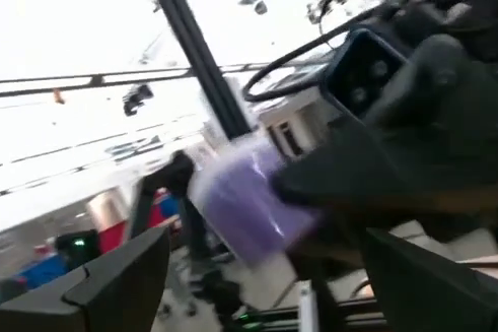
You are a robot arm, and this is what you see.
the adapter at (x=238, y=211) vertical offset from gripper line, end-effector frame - Up 0.7 centimeters
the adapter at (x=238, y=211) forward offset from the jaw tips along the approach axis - 0.9 centimeters
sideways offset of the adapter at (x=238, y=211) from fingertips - Left 1.0 centimeters
